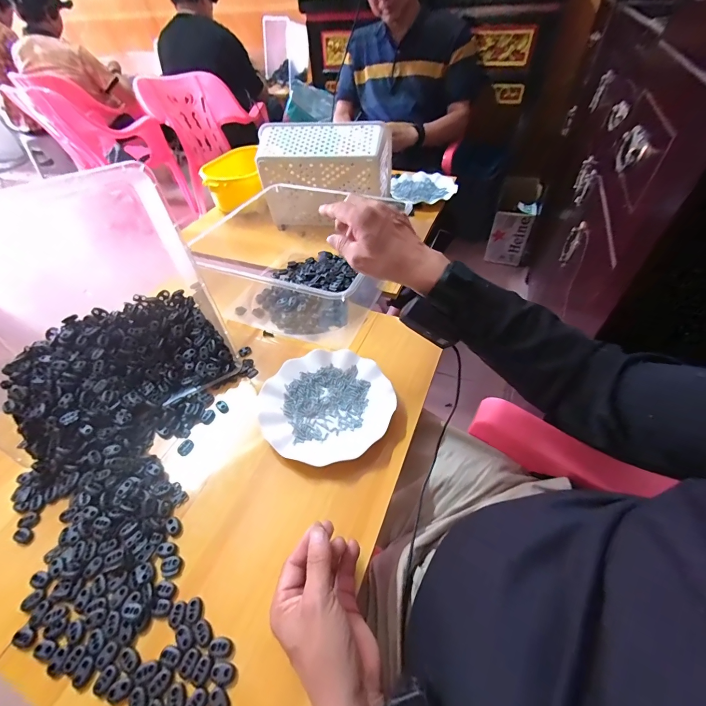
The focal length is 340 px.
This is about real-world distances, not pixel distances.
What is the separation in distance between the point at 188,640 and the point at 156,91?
6.486 ft

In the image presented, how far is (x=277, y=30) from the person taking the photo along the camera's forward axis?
2.073m

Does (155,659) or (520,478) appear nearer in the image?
(155,659)

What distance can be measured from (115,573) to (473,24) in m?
1.755

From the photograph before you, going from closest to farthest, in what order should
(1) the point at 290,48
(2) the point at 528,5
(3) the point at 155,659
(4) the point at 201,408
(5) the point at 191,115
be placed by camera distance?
(3) the point at 155,659 → (4) the point at 201,408 → (2) the point at 528,5 → (5) the point at 191,115 → (1) the point at 290,48

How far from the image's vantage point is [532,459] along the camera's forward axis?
0.465 metres

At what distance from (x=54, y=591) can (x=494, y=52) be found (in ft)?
5.966

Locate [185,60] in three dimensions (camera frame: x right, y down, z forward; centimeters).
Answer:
(-81.4, -142.5, 167.0)

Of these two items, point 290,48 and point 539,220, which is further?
point 290,48

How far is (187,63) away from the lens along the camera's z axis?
1.679 m

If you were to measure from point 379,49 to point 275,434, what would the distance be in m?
1.421

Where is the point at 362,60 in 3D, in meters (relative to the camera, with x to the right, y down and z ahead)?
(0.034, -1.066, 1.252)

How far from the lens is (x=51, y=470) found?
442 millimetres

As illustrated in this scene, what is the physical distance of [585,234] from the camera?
1.975 ft

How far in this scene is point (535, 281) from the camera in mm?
1297

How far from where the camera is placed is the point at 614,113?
70.7 cm

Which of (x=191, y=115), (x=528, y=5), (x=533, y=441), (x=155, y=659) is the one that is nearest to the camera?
(x=155, y=659)

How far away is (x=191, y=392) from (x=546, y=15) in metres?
1.626

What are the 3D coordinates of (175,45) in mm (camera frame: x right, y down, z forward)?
(-844, -1464, 1633)

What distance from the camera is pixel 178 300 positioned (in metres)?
0.571

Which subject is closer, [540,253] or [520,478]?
[520,478]

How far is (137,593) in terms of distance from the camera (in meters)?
0.353

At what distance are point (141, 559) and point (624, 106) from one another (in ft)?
3.529
